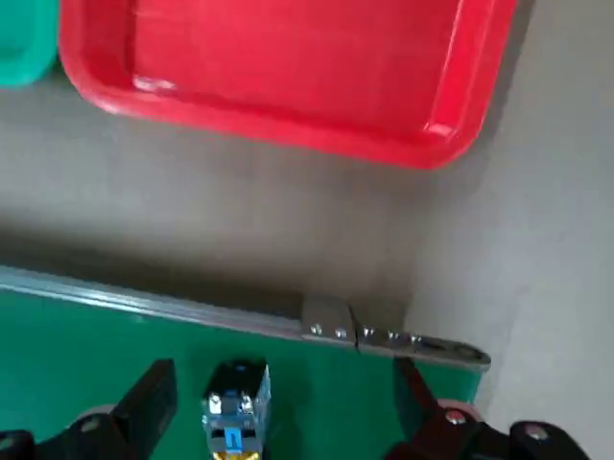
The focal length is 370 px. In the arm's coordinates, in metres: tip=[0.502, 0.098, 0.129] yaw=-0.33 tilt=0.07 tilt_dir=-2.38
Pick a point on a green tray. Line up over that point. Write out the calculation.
Green tray: at (29, 21)
Spot straight below the gripper: (302, 274)
Gap right in the image ≈ -0.180 m
Gap up in the image ≈ 0.177 m
Image right, in the arm's axes = (cos(yaw), sin(yaw)) = (cos(-0.33), sin(-0.33)) = (0.946, -0.324)
Image up, in the arm's axes = (-sin(yaw), cos(yaw)) = (0.324, 0.946)
Move = gap right * image right + gap up * image up = -0.180 * (0.946, -0.324) + 0.177 * (0.324, 0.946) = (-0.113, 0.226) m
Target = tip + move = (0.502, 0.098) + (-0.113, 0.226) = (0.389, 0.324) m
Distance to move = sqrt((-0.113)^2 + 0.226^2) = 0.253 m
Already lined up (within 0.02 m)? 0.253 >= 0.02, so no
